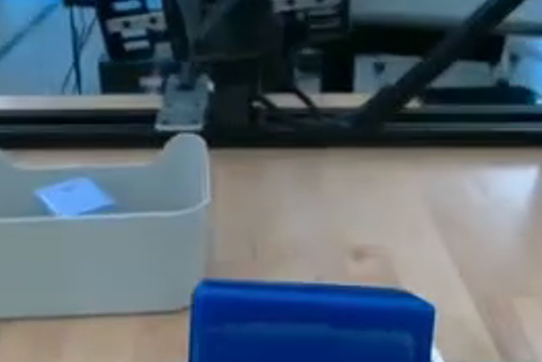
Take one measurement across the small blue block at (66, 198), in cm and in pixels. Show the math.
Real size ≈ 4.6 cm
Edge pixels: (44, 203), (105, 191)
Size in pixels = √((105 - 44)² + (203 - 191)²) = 62 px
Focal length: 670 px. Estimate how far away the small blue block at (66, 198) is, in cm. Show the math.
Depth = focal length × real size / size in pixels = 670 × 4.6 / 62 = 49.7 cm
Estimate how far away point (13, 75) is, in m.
3.375
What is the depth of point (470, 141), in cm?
71.5
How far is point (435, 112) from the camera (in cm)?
76.1
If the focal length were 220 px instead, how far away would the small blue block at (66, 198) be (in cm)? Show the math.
Depth = focal length × real size / size in pixels = 220 × 4.6 / 62 = 16.3 cm
